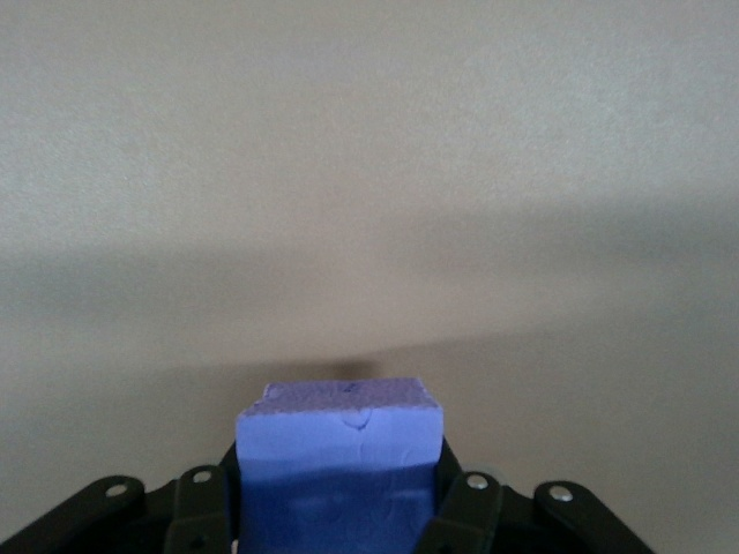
Question: The spot at pixel (x=201, y=292) nearer to the lens than the spot at pixel (x=223, y=531)?
Answer: no

Question: The spot at pixel (x=489, y=528) nearer to the lens than the spot at pixel (x=662, y=102)?
Answer: yes

Question: Estimate the distance from the camera to the spot at pixel (x=595, y=166). I need it in centimeters. A rough figure will do.
Answer: 20 centimeters

Question: Give the depth of the spot at pixel (x=679, y=293) relative to the camera. I need it in centimeters. A rough figure will do.
Answer: 21 centimeters

Question: Please report the distance between the lens and the spot at pixel (x=238, y=327). I need it in centimeters. A rough figure will do.
Answer: 20 centimeters

Question: Measure how far the spot at pixel (x=679, y=293) and the spot at pixel (x=595, y=166) are from each other. I need it in centimeters. A rough figure will do.
Answer: 8 centimeters

Question: If you stretched a string from the spot at pixel (x=662, y=102) straight to the spot at pixel (x=201, y=292), how long would it be in centimeters? A rough figure will do.
Answer: 22 centimeters

